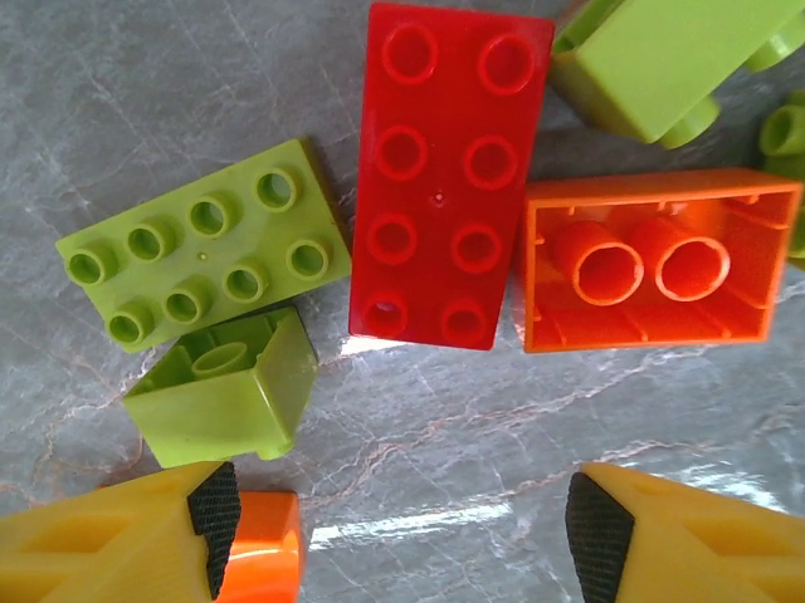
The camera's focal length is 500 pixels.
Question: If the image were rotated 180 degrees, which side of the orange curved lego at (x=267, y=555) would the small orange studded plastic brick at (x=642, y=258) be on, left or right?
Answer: left

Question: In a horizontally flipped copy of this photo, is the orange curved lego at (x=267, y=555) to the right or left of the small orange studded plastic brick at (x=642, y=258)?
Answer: right

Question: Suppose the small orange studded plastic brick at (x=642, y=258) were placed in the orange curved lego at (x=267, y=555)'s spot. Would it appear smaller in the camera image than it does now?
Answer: yes

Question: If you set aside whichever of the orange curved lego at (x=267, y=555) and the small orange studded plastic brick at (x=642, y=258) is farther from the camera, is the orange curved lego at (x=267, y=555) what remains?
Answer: no

